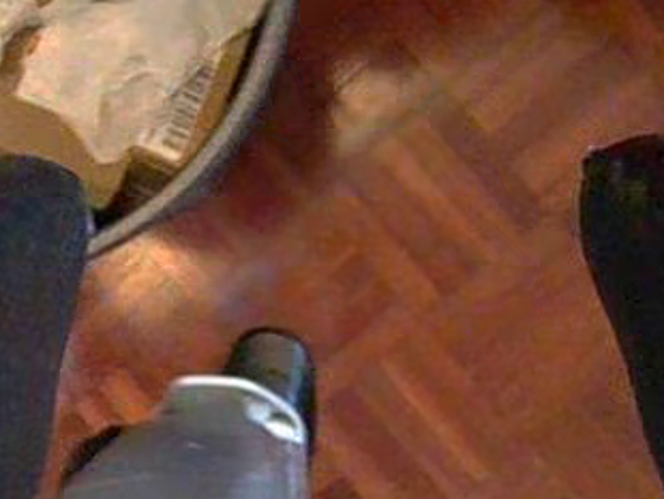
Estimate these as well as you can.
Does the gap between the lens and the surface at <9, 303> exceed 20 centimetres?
nope
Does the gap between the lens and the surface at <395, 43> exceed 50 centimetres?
yep
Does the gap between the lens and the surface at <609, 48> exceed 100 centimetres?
nope
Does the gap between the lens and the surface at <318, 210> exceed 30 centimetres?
yep
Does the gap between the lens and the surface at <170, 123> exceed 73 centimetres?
nope
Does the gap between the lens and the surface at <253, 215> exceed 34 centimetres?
yep
